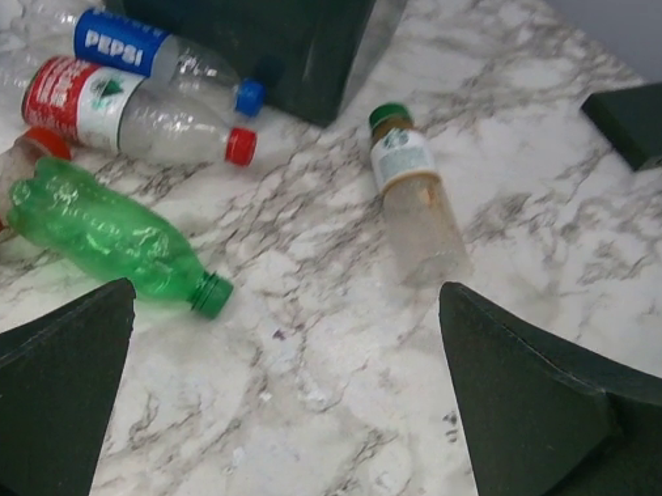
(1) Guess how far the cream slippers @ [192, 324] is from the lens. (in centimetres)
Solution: No cream slippers in this image.
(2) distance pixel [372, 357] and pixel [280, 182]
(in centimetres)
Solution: 17.3
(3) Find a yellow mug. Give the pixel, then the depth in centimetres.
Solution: Yellow mug not visible.
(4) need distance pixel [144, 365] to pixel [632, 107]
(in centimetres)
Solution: 56.9
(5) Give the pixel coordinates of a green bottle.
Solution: [109, 237]
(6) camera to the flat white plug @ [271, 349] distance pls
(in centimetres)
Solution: Not in the image.
